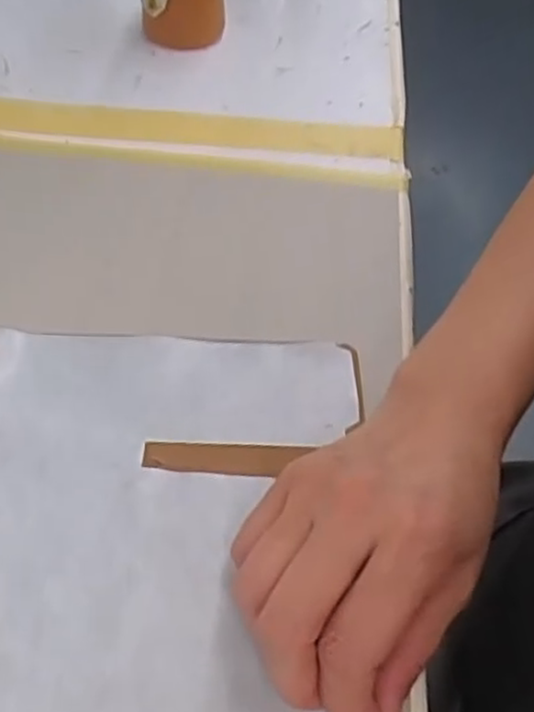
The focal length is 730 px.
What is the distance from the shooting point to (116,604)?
10.81 inches

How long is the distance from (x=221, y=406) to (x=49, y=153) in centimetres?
23.8

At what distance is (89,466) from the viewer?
0.31m

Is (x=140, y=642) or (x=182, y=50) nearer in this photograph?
(x=140, y=642)

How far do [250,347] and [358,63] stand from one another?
316 mm

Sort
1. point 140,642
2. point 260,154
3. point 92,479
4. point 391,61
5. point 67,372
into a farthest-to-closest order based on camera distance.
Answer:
point 391,61
point 260,154
point 67,372
point 92,479
point 140,642

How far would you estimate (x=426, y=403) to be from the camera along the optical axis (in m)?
0.30

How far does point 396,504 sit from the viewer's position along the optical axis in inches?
9.44

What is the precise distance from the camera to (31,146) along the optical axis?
47.2 centimetres

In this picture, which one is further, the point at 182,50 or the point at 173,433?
the point at 182,50

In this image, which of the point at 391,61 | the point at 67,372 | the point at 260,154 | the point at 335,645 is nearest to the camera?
the point at 335,645

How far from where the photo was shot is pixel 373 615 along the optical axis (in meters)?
0.23

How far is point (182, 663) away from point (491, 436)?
0.15 m

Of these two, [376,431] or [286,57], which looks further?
[286,57]

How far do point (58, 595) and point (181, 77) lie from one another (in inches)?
15.88

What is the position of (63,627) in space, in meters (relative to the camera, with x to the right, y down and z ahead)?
(-0.075, 0.100, 0.267)

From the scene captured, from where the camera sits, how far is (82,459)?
1.028 feet

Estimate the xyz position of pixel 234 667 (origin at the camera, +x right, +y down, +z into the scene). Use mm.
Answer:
(-12, 112, 263)

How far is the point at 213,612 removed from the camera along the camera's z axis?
0.28 m

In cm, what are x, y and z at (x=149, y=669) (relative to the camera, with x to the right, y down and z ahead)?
(-4.2, 11.1, 25.9)

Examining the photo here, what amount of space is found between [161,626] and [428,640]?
0.10 metres

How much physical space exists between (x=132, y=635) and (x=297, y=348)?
15.8cm

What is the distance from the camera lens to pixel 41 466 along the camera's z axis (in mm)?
309
